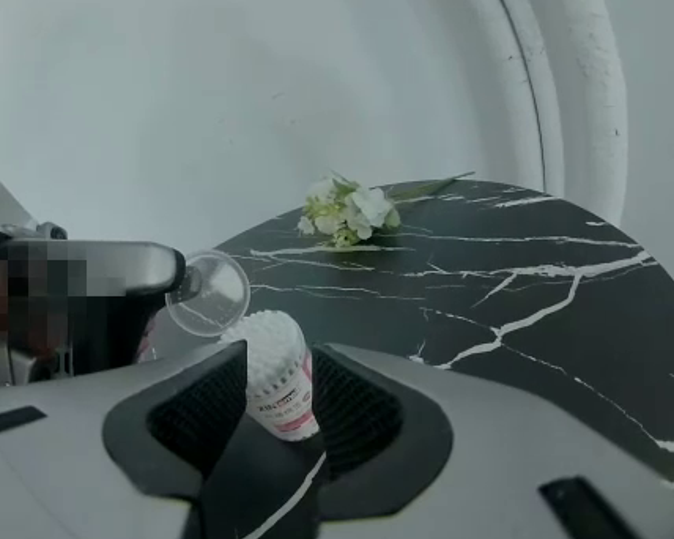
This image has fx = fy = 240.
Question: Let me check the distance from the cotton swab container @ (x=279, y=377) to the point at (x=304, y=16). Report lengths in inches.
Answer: I'd say 29.0 in.

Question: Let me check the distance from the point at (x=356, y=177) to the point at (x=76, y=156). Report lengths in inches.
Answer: I'd say 30.6 in.

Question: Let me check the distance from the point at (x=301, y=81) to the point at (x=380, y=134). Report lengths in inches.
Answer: I'd say 9.9 in.

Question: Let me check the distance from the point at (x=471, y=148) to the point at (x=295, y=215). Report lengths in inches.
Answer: I'd say 24.4 in.

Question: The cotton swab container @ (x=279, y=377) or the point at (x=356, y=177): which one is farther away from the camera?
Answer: The point at (x=356, y=177) is more distant.

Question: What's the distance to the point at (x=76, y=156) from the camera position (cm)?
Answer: Around 33.7 cm.

